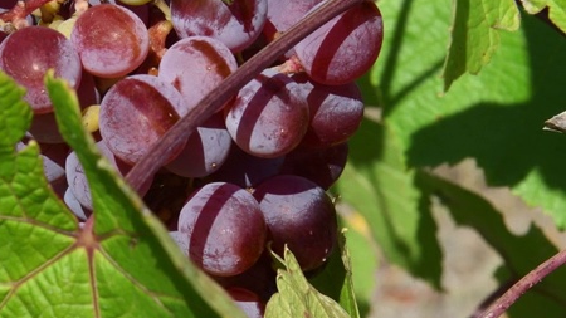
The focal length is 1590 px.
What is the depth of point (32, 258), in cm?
27.8
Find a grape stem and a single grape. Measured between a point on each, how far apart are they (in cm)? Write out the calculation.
Grape stem: at (277, 49), depth ≈ 27.1 cm
Single grape: at (298, 219), depth ≈ 29.3 cm
Difference across the image ≈ 3.1 cm
Depth difference = 29.3 - 27.1 = 2.2 cm
Total distance = √(difference across the image² + depth difference²) = √(3.1² + 2.2²) = 3.8 cm
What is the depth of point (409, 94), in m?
0.43
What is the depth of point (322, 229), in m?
0.30
